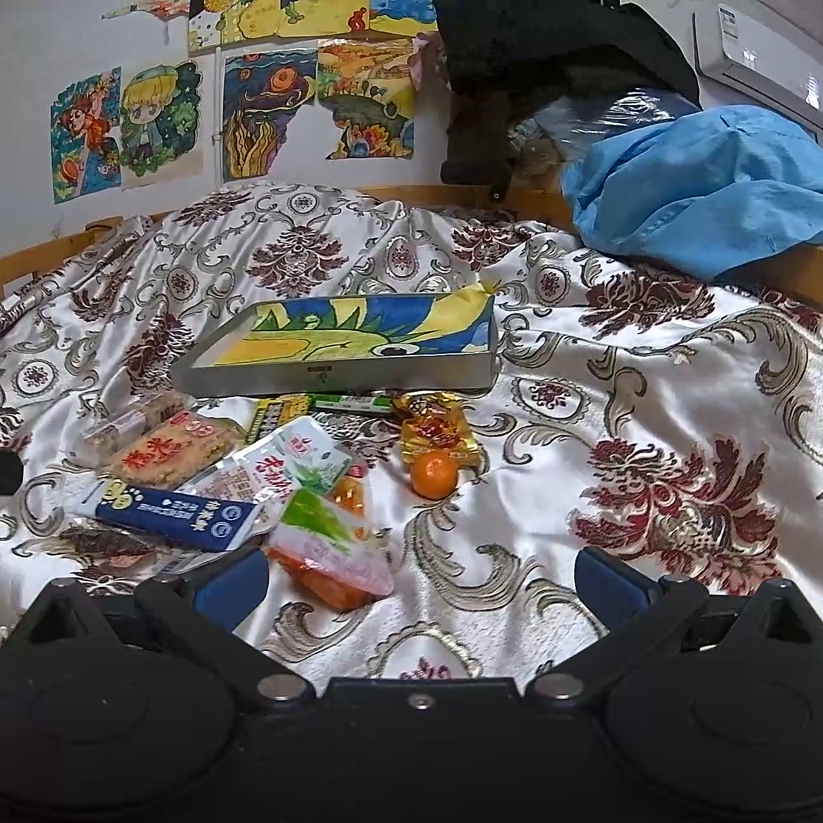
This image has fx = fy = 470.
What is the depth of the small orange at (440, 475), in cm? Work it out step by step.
Real size ≈ 3.3 cm
Edges: (410, 475), (458, 475)
Apparent size = 458 - 410 = 48 px
Distance from the camera = focal length · real size / apparent size = 470 · 3.3 / 48 = 32.3 cm
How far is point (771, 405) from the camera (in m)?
0.266
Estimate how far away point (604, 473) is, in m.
0.319
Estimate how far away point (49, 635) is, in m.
0.062
